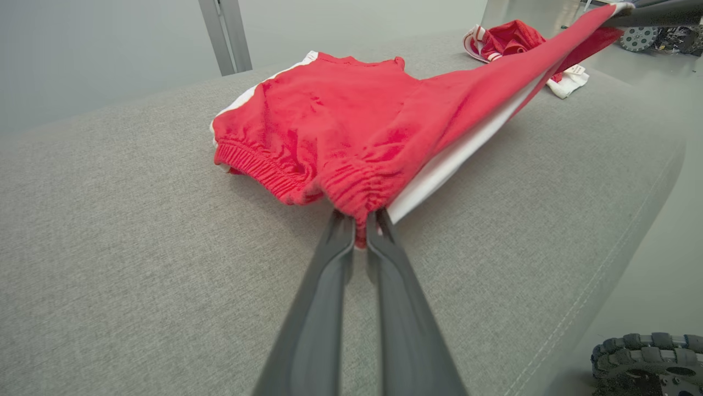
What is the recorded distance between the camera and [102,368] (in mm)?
134

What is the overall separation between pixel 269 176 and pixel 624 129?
44.2cm

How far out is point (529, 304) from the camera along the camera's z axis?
0.593ft

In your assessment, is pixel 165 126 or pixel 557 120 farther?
pixel 557 120

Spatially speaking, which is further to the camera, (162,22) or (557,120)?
(162,22)

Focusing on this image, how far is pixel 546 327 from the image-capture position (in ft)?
0.563

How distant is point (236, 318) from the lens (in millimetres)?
156

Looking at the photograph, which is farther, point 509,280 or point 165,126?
point 165,126

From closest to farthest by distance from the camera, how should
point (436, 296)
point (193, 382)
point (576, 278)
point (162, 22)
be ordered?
point (193, 382) → point (436, 296) → point (576, 278) → point (162, 22)

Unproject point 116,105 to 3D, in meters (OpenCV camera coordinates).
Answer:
(-0.303, -0.105, 0.331)

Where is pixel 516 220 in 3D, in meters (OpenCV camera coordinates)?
(0.137, 0.027, 0.222)

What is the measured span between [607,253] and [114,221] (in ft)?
1.278

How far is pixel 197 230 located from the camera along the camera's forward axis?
191 mm

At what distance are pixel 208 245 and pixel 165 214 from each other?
49 millimetres

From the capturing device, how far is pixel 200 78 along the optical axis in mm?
639

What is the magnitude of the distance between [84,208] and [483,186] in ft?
1.086

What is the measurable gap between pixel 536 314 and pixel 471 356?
5.8 centimetres

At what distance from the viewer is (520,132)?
0.299 metres

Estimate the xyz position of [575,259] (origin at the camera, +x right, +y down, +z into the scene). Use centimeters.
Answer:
(17.7, 5.7, 20.7)

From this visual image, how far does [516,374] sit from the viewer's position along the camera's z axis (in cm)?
15.4

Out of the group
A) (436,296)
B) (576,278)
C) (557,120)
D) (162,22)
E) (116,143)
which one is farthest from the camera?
(162,22)

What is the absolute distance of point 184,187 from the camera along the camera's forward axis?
21.8cm

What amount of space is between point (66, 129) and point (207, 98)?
158mm
